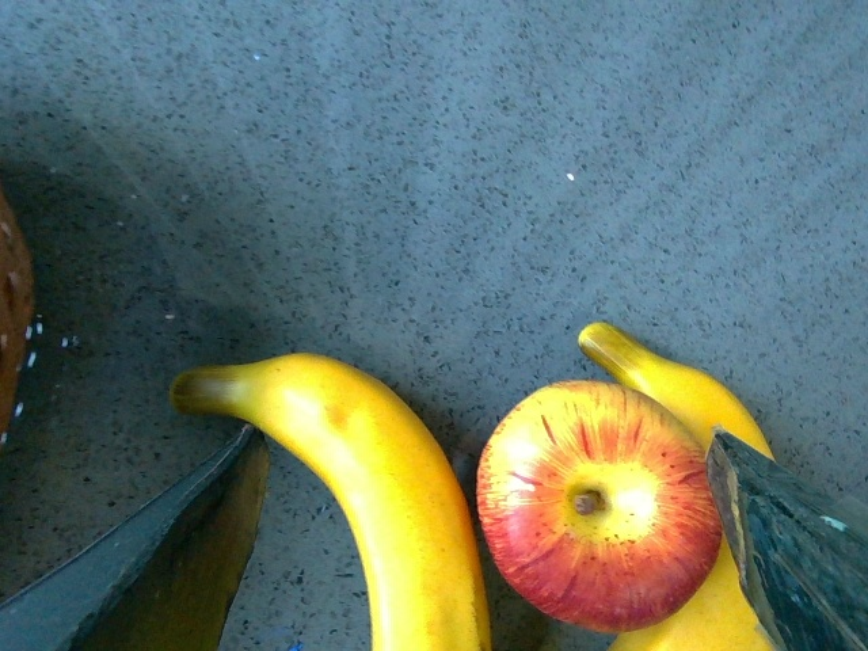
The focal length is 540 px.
Straight-line range from the fingertips to the red apple at (598,514): 0.073 m.
